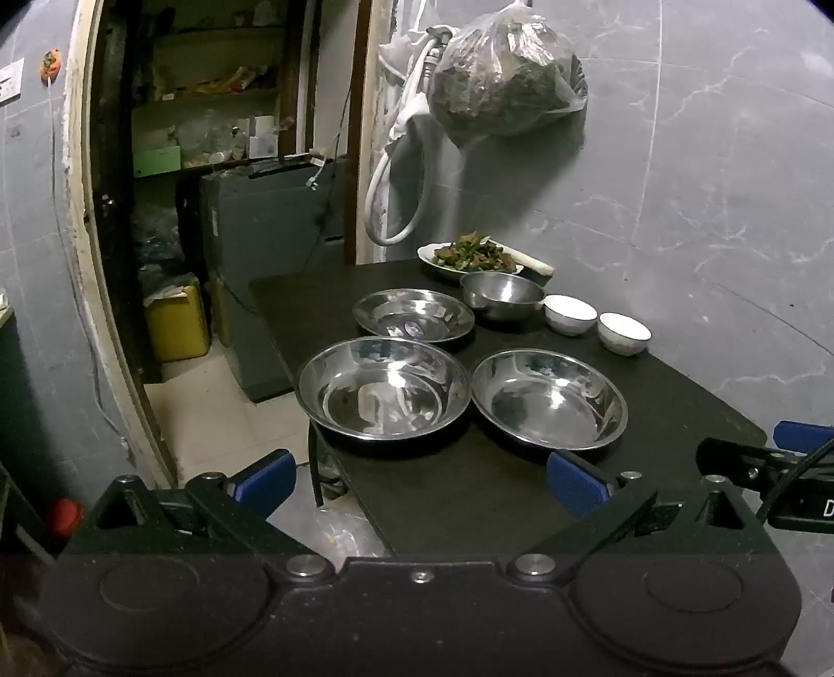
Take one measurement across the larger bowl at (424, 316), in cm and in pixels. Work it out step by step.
Physical span: about 16.0 cm
Opposite edges: (354, 305), (474, 323)
Span in the image = sqrt((474 - 354)^2 + (323 - 305)^2) = 121 px
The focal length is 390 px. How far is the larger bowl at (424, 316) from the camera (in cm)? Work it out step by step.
Depth = focal length * physical span / span in the image = 390 * 16.0 / 121 = 51.6 cm
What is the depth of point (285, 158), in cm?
125.3
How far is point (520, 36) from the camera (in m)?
0.436
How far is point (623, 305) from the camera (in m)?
0.566
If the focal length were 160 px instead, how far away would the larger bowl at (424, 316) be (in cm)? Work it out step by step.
Depth = focal length * physical span / span in the image = 160 * 16.0 / 121 = 21.2 cm
